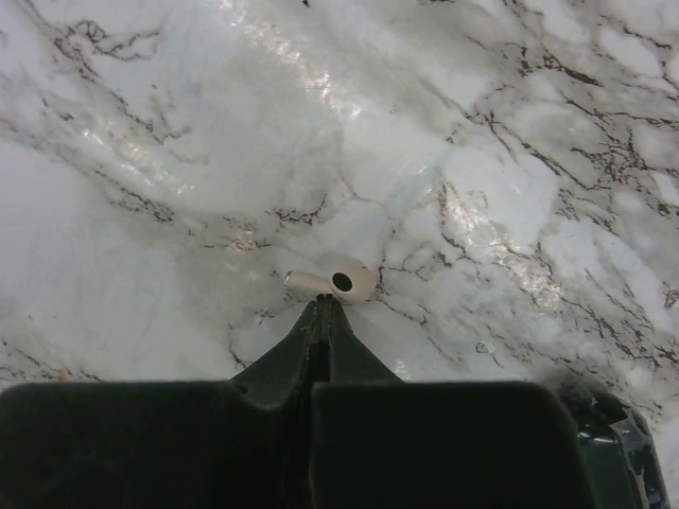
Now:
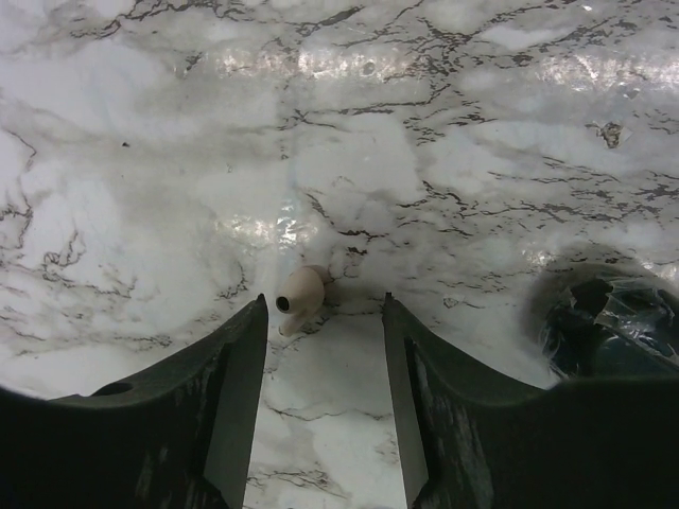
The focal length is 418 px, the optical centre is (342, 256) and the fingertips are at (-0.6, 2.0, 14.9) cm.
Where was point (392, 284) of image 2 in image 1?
[448, 305]
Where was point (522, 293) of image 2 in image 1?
[537, 372]
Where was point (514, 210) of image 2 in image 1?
[579, 307]
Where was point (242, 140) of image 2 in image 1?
[426, 97]
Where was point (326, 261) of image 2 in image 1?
[410, 250]
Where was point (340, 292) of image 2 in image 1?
[400, 284]
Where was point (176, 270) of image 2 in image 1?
[248, 156]
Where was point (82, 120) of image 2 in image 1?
out of view
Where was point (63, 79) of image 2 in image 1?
out of view
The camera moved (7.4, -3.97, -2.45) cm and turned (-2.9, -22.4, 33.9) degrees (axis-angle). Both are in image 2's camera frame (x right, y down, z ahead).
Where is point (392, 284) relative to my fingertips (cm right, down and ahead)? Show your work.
Same point in image 1: (448, 305)
Lens distortion: small
Without the rotation = (448, 305) rotated by (2.9, 22.4, -33.9) degrees = (647, 157)
Parallax in x = 647 − 392 = 255 px
Pixels from centre = 647 − 342 = 305 px
Depth = (focal length × move right − pixels from centre × move ahead) ÷ parallax = (418 × 7.4 − 305 × (-2.45)) ÷ 255 = (3093.2 − (-747.25)) ÷ 255 = 3840.45 ÷ 255 = 15.1 cm
Right of the camera = (x − centre x) × depth ÷ focal length = (392 − 342) × 15.1 ÷ 418 = 1.8 cm
Down from the camera = (y − centre y) × depth ÷ focal length = (284 − 256) × 15.1 ÷ 418 = 1.0 cm
Offset = (right, down, depth) − fingertips = (1.8, 1.0, 15.1) − (-0.6, 2.0, 14.9) = (2.4, -1.0, 0.2) cm
Between the fingers? maybe
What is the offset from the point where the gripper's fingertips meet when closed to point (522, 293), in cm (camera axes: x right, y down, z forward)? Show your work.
Same point in image 1: (537, 372)
Lens distortion: small
Without the rotation = (537, 372) rotated by (2.9, 22.4, -33.9) degrees = (827, 156)
Parallax in x = 827 − 522 = 305 px
Pixels from centre = 827 − 342 = 485 px
Depth = (focal length × move right − pixels from centre × move ahead) ÷ parallax = (418 × 7.4 − 485 × (-2.45)) ÷ 305 = (3093.2 − (-1188.25)) ÷ 305 = 4281.45 ÷ 305 = 14.0 cm
Right of the camera = (x − centre x) × depth ÷ focal length = (522 − 342) × 14.0 ÷ 418 = 6.0 cm
Down from the camera = (y − centre y) × depth ÷ focal length = (293 − 256) × 14.0 ÷ 418 = 1.2 cm
Offset = (right, down, depth) − fingertips = (6.0, 1.2, 14.0) − (-0.6, 2.0, 14.9) = (6.6, -0.8, -0.9) cm
Between the fingers? no
